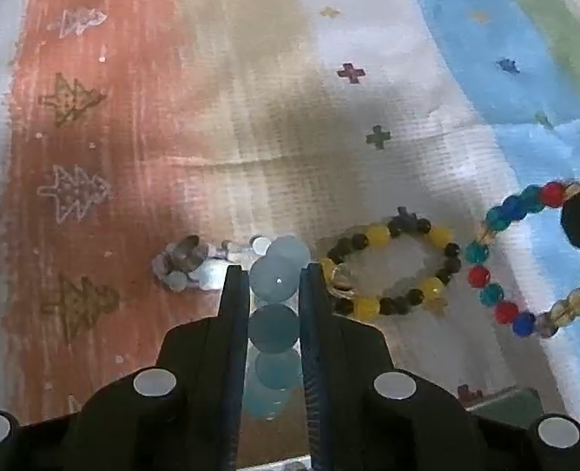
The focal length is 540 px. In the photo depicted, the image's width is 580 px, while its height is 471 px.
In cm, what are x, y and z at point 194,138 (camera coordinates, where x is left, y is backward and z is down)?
(5.8, -31.6, -5.8)

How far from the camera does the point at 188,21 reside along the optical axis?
1.166 feet

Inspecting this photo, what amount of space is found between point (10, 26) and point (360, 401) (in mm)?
362

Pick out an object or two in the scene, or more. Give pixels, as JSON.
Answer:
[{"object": "multicoloured bracelet", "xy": [533, 266]}, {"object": "pale blue bracelet", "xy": [274, 327]}]

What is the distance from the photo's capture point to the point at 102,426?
71 millimetres

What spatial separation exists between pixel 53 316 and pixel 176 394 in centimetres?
20.0

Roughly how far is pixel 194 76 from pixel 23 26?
0.133 meters

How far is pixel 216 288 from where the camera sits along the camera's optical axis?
27.8 centimetres

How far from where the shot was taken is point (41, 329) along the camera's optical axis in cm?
24.5

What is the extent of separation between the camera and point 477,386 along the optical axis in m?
0.279

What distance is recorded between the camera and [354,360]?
0.090 metres

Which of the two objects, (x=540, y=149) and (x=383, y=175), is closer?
(x=383, y=175)

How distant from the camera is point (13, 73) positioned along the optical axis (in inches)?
12.00

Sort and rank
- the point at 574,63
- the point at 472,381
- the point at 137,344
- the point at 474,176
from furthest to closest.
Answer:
the point at 574,63, the point at 474,176, the point at 472,381, the point at 137,344

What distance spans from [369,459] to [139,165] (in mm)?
259

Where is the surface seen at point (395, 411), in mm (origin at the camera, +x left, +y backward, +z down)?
(-16, -76, 26)

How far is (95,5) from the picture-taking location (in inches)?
13.54

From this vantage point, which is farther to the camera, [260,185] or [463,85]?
[463,85]
